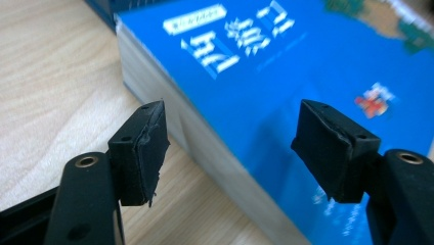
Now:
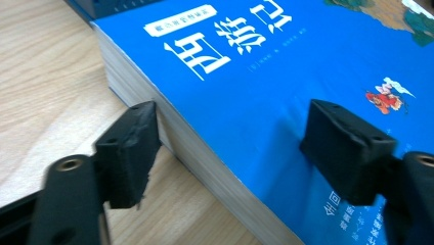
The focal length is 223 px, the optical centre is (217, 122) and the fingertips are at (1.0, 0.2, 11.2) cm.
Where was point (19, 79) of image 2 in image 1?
[42, 71]
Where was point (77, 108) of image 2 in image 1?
[95, 101]
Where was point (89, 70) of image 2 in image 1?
[104, 65]
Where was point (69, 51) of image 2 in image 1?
[85, 46]
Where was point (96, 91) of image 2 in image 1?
[112, 85]
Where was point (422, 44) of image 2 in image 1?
[412, 52]
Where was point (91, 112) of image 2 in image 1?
[108, 105]
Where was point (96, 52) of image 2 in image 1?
[110, 48]
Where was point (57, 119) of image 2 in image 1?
[78, 111]
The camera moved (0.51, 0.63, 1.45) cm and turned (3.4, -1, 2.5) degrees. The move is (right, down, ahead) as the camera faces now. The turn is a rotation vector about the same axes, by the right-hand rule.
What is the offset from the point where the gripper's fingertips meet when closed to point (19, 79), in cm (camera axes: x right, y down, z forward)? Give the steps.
Same point in image 1: (42, 71)
Lens distortion: small
Corrected for the turn = (42, 71) rotated by (-3.4, 1, -2.5) degrees = (48, 93)
Shift in x = 48 - 19 = 29 px
Pixels from centre = 48 - 217 = -169 px
Depth = (focal length * move right - pixels from centre * move ahead) / shift = (223 * 0.51 - (-169) * 1.45) / 29 = (113.73 - (-245.05)) / 29 = 358.78 / 29 = 12.4 cm
Right of the camera = (x - centre x) * depth / focal length = (19 - 217) * 12.4 / 223 = -11.0 cm
Down from the camera = (y - centre y) * depth / focal length = (79 - 122) * 12.4 / 223 = -2.4 cm
From the fingertips = (right, down, depth) - fingertips = (-11.0, -2.4, 12.4) - (1.0, 0.2, 11.2) = (-12.0, -2.6, 1.2) cm
Between the fingers? no
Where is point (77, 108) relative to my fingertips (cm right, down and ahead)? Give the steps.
Same point in image 1: (95, 101)
Lens distortion: small
Corrected for the turn = (95, 101) rotated by (-3.4, 1, -2.5) degrees = (100, 120)
Shift in x = 100 - 77 = 23 px
Pixels from centre = 100 - 217 = -117 px
Depth = (focal length * move right - pixels from centre * move ahead) / shift = (223 * 0.51 - (-117) * 1.45) / 23 = (113.73 - (-169.65)) / 23 = 283.38 / 23 = 12.3 cm
Right of the camera = (x - centre x) * depth / focal length = (77 - 217) * 12.3 / 223 = -7.7 cm
Down from the camera = (y - centre y) * depth / focal length = (108 - 122) * 12.3 / 223 = -0.8 cm
From the fingertips = (right, down, depth) - fingertips = (-7.7, -0.8, 12.3) - (1.0, 0.2, 11.2) = (-8.7, -1.0, 1.1) cm
Between the fingers? no
